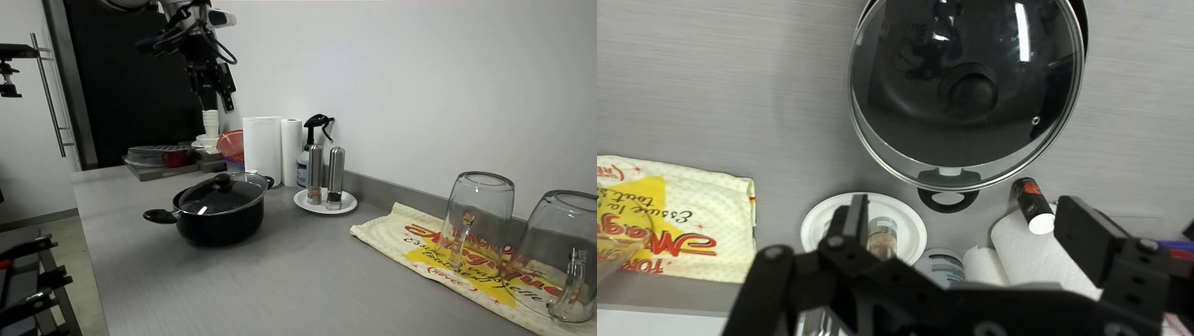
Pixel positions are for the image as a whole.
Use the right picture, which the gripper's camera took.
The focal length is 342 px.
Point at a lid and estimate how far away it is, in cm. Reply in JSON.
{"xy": [914, 130], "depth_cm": 40.6}
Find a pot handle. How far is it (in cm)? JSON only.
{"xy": [949, 208], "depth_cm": 49.5}
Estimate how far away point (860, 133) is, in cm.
39.7
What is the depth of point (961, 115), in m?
0.362
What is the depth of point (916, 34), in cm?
35.0
